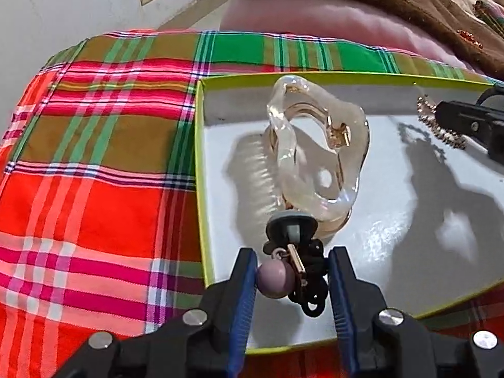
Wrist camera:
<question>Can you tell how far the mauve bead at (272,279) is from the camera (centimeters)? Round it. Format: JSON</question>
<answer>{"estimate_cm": 11}</answer>
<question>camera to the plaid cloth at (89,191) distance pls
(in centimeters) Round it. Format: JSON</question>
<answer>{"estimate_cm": 15}</answer>
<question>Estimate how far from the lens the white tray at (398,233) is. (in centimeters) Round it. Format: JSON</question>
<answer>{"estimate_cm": 17}</answer>
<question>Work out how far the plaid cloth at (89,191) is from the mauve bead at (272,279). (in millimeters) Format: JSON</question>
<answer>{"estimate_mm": 119}</answer>
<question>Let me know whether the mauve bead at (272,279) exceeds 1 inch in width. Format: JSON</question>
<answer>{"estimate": false}</answer>
